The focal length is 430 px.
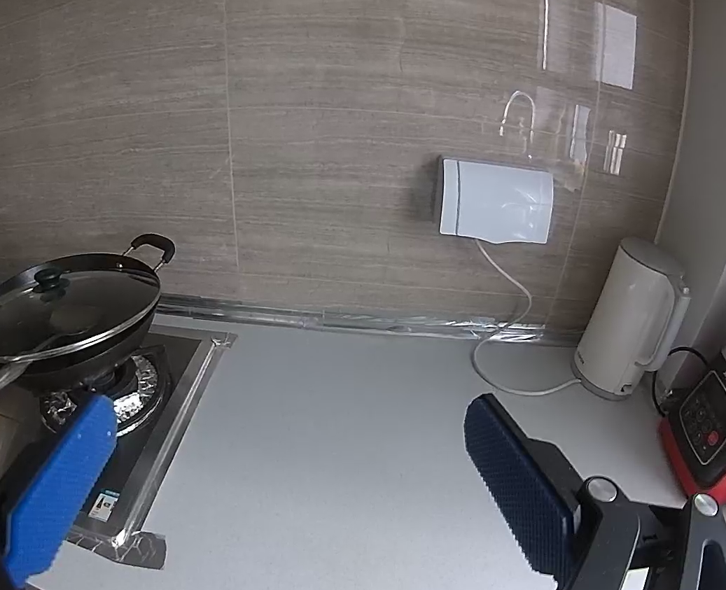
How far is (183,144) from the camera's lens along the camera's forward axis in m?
0.623

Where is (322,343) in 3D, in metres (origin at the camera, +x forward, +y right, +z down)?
(0.752, -0.070, 0.086)

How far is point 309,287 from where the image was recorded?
759 mm

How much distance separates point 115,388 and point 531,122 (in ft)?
2.461

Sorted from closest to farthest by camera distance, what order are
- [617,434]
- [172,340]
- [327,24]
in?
[327,24]
[617,434]
[172,340]

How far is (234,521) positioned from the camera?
17.14 inches

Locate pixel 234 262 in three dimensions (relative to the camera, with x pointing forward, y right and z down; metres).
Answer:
(0.736, -0.225, -0.057)

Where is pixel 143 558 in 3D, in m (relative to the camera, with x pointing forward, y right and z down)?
(0.367, -0.229, 0.298)

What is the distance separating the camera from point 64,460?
7.4cm

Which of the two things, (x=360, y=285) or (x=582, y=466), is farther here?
(x=360, y=285)

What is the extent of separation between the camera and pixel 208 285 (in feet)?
2.497

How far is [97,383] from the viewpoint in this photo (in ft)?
1.749

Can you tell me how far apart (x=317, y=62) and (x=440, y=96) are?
0.189 m

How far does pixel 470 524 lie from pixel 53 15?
100.6 centimetres

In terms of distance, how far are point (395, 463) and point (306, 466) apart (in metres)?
0.117

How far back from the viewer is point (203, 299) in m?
0.775

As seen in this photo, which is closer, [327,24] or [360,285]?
[327,24]

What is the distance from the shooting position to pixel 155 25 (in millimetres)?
517

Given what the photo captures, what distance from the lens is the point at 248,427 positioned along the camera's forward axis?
567mm

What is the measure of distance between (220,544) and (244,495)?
2.91 inches

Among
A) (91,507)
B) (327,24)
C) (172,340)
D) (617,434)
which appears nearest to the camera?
(91,507)

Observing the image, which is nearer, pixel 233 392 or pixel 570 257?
pixel 233 392

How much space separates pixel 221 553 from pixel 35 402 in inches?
15.46
